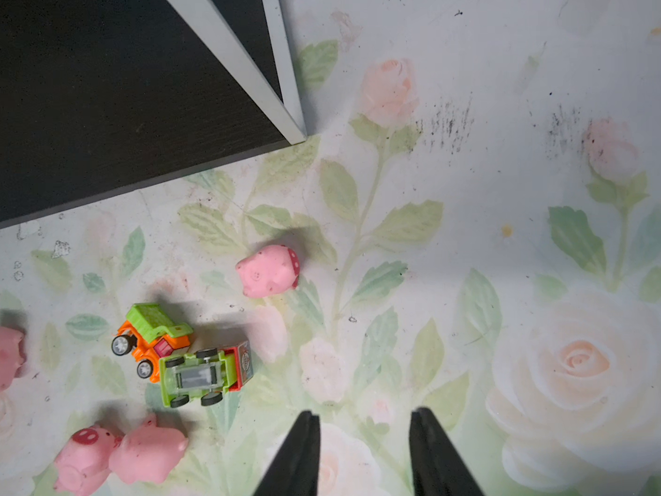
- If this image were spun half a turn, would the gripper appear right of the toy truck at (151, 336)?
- no
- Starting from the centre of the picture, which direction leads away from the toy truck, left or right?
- right
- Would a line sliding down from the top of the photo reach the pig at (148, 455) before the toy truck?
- no
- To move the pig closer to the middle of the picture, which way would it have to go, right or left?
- right
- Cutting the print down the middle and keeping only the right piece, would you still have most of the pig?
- no
